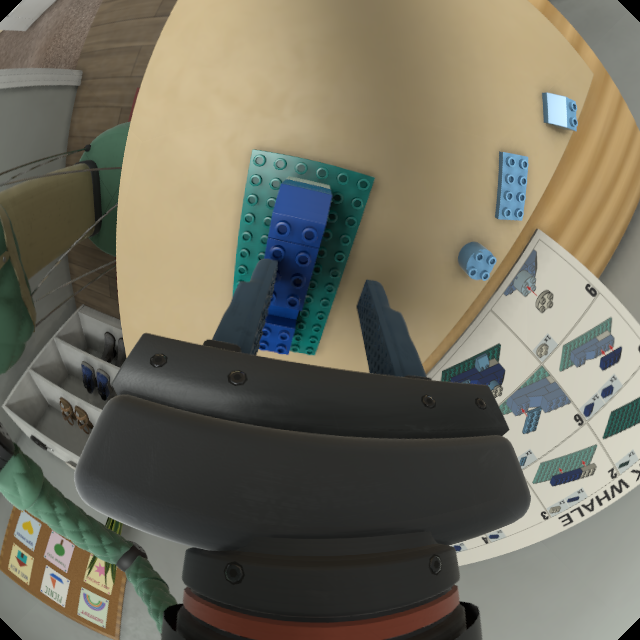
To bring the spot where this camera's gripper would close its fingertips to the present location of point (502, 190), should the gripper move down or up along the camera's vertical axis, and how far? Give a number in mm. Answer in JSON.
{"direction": "up", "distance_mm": 94}

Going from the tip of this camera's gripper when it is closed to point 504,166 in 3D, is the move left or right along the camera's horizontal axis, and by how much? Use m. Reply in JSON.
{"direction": "right", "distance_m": 0.160}

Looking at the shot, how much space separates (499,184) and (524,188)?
0.096 feet

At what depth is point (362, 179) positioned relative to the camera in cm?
17.6

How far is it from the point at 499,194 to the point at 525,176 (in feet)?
0.117

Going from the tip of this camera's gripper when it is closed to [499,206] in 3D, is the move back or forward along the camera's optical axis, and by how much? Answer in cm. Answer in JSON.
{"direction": "forward", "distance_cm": 3.3}

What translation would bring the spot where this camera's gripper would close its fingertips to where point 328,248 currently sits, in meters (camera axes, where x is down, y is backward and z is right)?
(-0.039, -0.063, 0.008)

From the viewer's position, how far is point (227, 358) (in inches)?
2.46

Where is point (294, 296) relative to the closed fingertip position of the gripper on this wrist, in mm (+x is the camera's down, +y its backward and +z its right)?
(5, -21, -16)

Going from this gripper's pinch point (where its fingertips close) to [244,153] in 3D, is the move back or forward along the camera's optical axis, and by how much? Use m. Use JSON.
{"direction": "forward", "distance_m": 0.019}

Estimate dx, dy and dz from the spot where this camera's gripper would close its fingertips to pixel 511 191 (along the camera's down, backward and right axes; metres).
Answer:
(-0.095, -0.022, 0.173)

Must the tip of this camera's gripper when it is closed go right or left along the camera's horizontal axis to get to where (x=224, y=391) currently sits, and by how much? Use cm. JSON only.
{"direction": "left", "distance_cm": 2.1}

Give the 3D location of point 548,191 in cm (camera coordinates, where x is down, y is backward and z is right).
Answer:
(-13.5, -17.9, 24.1)

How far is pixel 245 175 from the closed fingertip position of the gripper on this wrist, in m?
0.114

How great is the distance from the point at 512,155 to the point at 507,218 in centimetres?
6.1

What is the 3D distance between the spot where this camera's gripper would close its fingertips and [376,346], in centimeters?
5.6

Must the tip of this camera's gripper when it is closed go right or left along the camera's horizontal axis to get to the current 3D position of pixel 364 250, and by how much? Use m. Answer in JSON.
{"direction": "right", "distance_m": 0.039}

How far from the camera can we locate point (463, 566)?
0.274m

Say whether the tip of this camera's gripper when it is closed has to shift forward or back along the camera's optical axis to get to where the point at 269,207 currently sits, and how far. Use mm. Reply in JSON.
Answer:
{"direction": "forward", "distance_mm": 37}

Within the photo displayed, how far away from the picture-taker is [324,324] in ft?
0.864
